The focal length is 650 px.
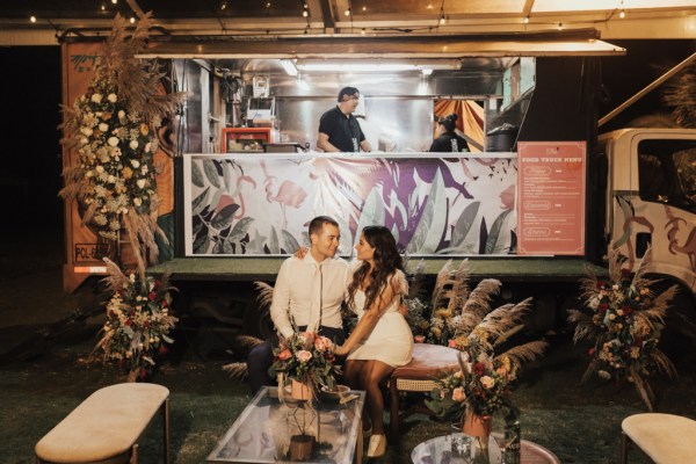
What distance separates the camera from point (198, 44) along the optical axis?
619 cm

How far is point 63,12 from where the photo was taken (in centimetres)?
750

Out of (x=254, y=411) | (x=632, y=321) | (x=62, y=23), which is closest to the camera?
(x=254, y=411)

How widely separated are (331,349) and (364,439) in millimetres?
908

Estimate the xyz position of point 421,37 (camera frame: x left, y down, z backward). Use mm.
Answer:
(-696, -1837, -6160)

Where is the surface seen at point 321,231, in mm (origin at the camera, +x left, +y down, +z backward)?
(202, -4, -5039)

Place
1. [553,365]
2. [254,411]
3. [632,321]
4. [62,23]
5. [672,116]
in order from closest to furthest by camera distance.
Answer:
[254,411] < [632,321] < [553,365] < [62,23] < [672,116]

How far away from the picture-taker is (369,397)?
14.9 ft

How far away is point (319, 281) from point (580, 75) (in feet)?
11.7

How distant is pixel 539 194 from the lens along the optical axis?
668 centimetres

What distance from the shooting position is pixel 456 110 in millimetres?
10414

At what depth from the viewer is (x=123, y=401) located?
3760mm

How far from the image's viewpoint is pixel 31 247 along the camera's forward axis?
18.9 m

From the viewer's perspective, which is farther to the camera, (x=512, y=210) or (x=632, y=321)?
(x=512, y=210)

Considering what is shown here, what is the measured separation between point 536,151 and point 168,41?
12.6 ft

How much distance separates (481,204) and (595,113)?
1448 mm

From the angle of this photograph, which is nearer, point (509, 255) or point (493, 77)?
point (509, 255)

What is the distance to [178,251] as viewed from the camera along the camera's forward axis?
6.88 m

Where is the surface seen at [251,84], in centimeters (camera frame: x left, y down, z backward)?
(150, -229, -1009)

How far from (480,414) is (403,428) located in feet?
4.67

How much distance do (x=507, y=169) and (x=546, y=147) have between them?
0.45 meters

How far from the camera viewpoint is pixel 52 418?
5094 millimetres
